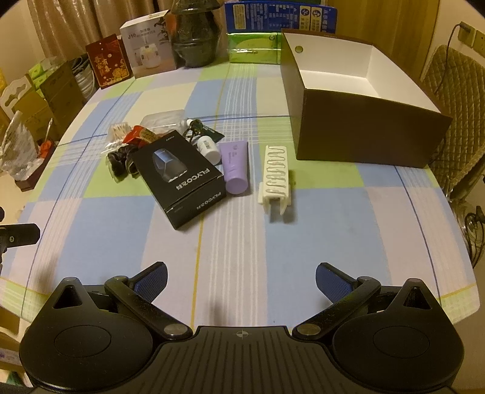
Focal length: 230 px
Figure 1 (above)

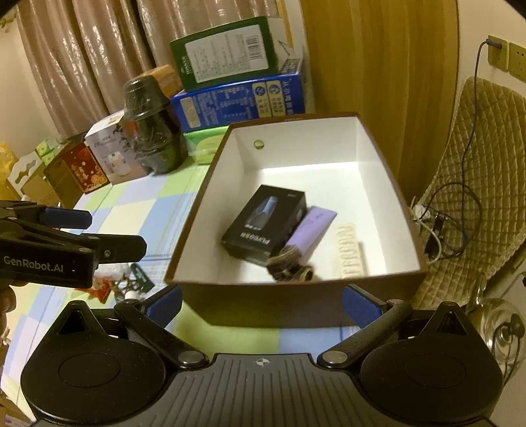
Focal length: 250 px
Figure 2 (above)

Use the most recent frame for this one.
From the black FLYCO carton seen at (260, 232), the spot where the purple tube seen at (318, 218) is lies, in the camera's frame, 9.0cm right, 2.0cm up and 3.6cm forward.
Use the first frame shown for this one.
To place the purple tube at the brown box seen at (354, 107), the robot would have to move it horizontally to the right in the image.
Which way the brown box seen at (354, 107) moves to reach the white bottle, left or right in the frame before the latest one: left.
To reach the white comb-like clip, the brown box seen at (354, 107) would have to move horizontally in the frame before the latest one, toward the left.
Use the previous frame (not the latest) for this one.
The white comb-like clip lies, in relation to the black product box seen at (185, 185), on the right side of it in the image.
